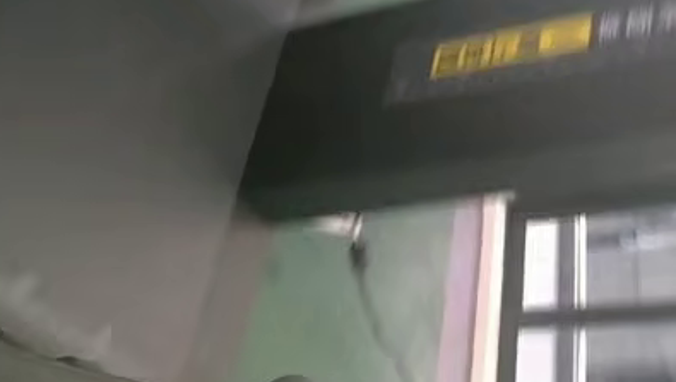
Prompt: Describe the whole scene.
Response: The view is blurry and tilted, with a large dark panel across the top and a plain grey surface on the left. Below the panel, a cord hangs in front of a pale green surface. At the lower right is a dark-framed, window-like opening with a pale, bright view through it.

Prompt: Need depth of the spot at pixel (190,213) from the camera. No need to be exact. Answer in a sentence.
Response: In this image, the depth of the spot at pixel (190,213) is roughly 42 cm.

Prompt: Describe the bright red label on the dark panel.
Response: The label on the dark panel is yellow, not red.

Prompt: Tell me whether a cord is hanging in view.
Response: Yes, a dark cord hangs down in front of the green surface.

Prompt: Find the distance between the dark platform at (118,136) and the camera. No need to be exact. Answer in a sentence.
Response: The dark platform at (118,136) lies at roughly 38 cm from the camera.

